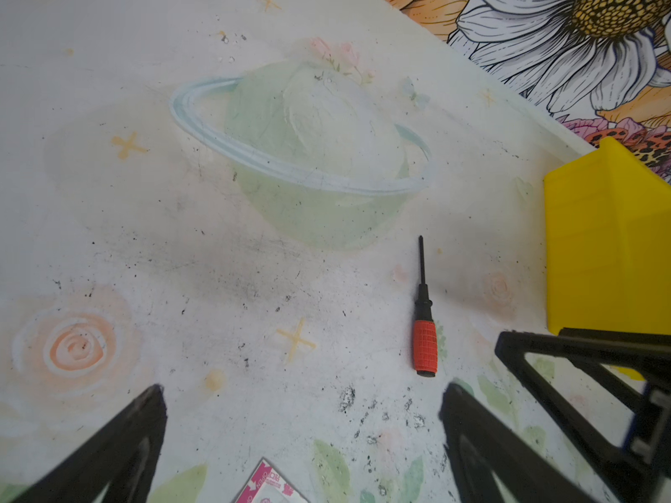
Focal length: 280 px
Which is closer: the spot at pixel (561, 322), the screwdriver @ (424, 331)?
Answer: In the depth comparison of the spot at pixel (561, 322) and the screwdriver @ (424, 331), the closer one is the screwdriver @ (424, 331).
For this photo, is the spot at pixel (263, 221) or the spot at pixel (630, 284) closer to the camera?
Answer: Out of the spot at pixel (263, 221) and the spot at pixel (630, 284), closest to the camera is the spot at pixel (263, 221).
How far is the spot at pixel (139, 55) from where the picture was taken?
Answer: The spot at pixel (139, 55) sits 214 mm from the camera.
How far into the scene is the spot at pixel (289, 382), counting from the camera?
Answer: By my estimate, the spot at pixel (289, 382) is 207 mm from the camera.
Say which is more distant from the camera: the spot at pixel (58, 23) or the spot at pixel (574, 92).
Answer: In terms of distance to the camera, between the spot at pixel (58, 23) and the spot at pixel (574, 92) the larger belongs to the spot at pixel (574, 92).
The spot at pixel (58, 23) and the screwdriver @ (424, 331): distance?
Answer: Between the spot at pixel (58, 23) and the screwdriver @ (424, 331), the distance is 373 mm.
